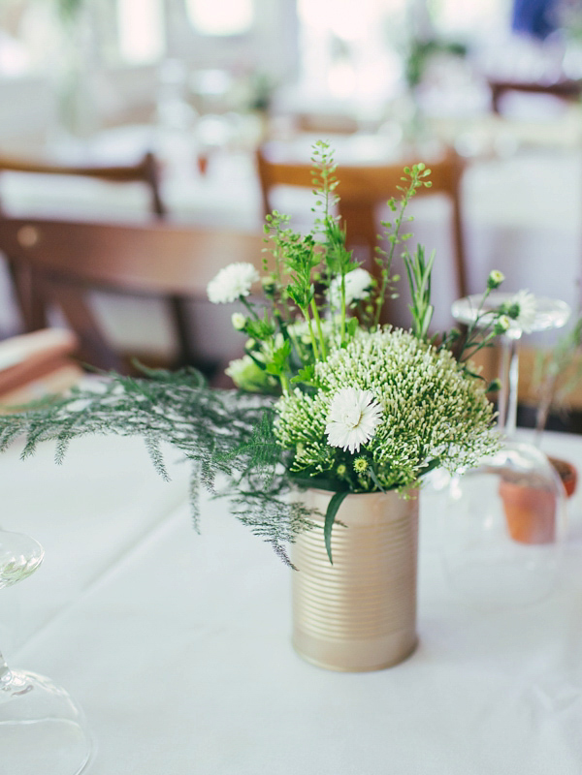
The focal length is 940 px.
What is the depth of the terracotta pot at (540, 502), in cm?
92.2
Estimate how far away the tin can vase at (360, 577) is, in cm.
77.9
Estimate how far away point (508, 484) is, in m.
0.92
